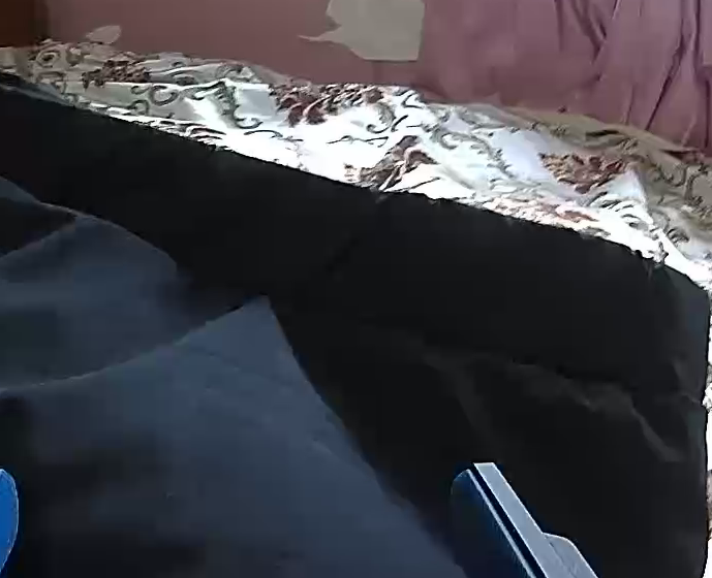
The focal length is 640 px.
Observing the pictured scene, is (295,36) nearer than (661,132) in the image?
No

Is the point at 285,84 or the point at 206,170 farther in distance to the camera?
the point at 285,84

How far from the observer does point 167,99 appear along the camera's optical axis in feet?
3.373

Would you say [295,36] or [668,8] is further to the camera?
[295,36]

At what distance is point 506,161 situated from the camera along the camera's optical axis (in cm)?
82.4

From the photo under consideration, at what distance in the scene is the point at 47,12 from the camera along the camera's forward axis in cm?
150.1

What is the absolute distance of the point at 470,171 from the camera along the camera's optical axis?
2.600 ft

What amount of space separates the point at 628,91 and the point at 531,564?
3.603 feet

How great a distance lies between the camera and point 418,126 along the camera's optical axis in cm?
85.0

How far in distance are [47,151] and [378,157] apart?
0.643 meters

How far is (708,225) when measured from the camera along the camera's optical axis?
730mm

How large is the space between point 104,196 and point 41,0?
5.475 feet

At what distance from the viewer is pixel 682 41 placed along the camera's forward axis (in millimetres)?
927

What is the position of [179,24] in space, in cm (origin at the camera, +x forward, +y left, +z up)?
(138.2, 39.7, 63.6)

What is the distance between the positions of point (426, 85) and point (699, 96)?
0.528 metres

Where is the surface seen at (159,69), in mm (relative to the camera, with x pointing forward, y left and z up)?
(1125, 361, 424)

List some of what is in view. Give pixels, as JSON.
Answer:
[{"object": "black garment", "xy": [118, 278]}]

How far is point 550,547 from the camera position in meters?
0.095
